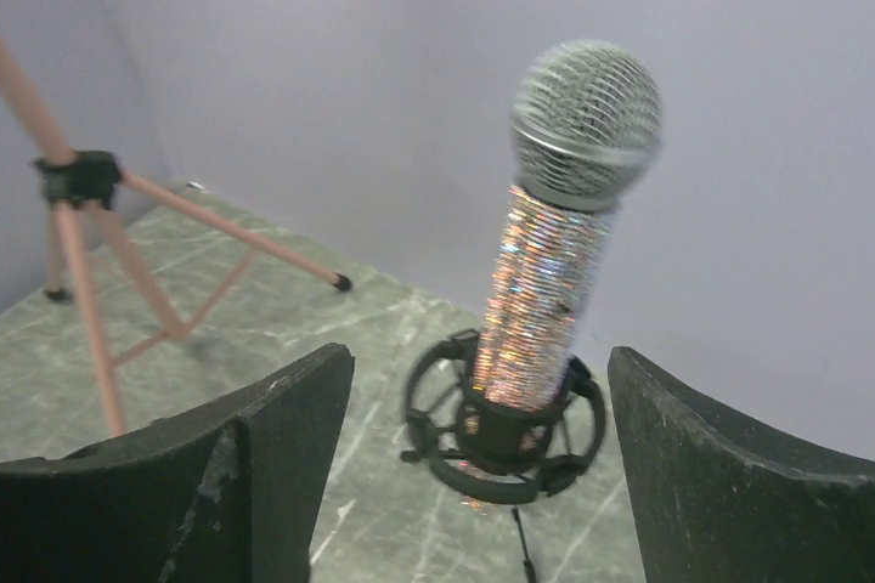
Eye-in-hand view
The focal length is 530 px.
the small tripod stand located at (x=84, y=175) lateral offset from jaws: Left: 0.325 m
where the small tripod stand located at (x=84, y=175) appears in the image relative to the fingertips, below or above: Above
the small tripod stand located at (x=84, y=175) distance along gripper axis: 0.255 m
